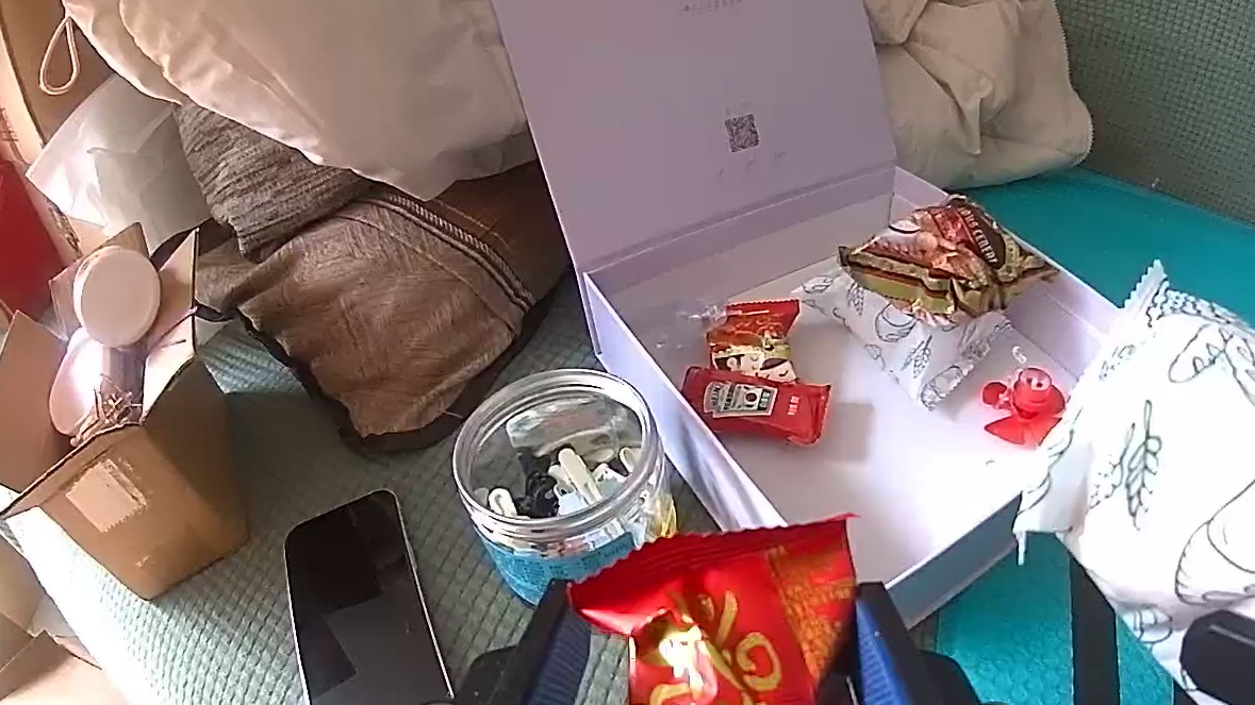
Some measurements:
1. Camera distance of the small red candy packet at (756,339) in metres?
0.33m, roughly.
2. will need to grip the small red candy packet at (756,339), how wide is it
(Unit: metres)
Approximately 0.04m.
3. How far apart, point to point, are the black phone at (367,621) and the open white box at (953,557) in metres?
Estimated: 0.25m.
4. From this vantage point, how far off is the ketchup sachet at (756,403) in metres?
Somewhere near 0.31m.
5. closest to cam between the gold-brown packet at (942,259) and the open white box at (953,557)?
the open white box
